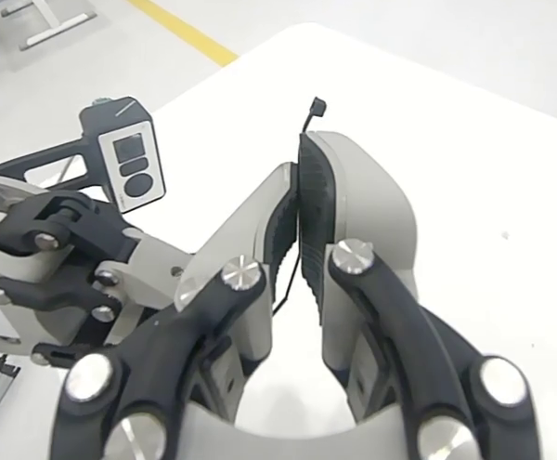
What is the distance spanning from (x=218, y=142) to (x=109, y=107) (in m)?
0.350

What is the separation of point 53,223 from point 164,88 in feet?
6.394

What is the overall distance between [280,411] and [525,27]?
6.097 ft

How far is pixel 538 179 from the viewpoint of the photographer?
0.434m

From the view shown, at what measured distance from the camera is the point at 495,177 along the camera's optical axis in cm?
44.9

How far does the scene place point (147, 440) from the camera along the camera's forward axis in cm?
6.5

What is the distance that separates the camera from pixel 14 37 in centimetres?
263.4

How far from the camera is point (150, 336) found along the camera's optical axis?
8.0cm

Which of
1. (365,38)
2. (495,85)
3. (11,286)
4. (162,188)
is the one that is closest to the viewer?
(11,286)

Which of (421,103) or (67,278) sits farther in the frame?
(421,103)

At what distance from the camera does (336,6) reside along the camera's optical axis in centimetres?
199.3

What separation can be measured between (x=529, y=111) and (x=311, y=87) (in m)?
0.302

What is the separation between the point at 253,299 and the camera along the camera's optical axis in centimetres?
8.7

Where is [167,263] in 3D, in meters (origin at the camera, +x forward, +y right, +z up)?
(0.172, -0.044, -0.011)

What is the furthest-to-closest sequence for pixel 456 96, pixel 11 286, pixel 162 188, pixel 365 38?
pixel 365 38
pixel 456 96
pixel 162 188
pixel 11 286

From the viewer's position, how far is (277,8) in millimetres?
2104

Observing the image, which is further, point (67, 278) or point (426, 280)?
point (426, 280)

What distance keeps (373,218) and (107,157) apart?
7.93 inches

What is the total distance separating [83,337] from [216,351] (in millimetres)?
135

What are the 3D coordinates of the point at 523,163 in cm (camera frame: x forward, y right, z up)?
(44.8, 27.9, 7.8)

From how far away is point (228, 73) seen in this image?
2.244ft

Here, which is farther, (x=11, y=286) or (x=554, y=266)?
(x=554, y=266)

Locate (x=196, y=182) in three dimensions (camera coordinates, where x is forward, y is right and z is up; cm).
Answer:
(55.8, -10.8, 6.9)
